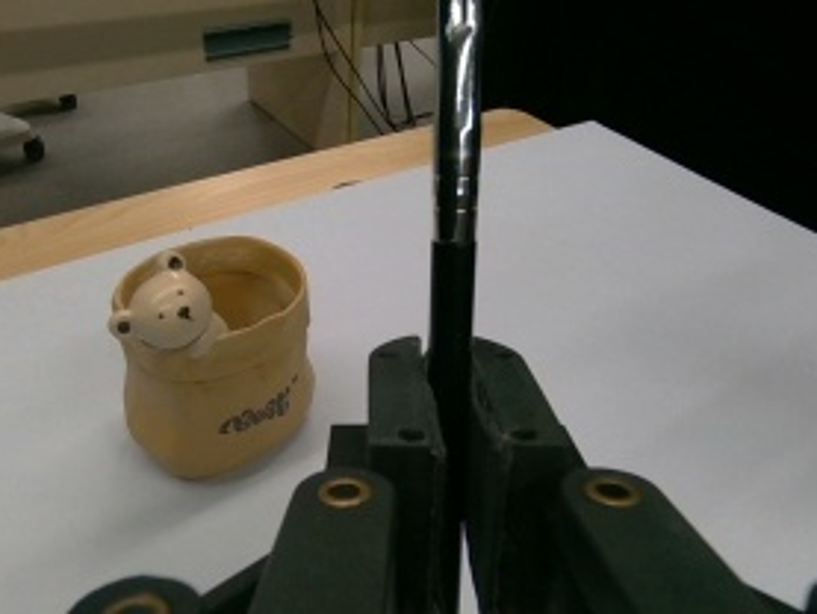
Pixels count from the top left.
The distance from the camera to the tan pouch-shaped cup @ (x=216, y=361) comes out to 9.4 inches.
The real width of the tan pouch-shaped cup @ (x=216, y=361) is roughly 2.8 inches.
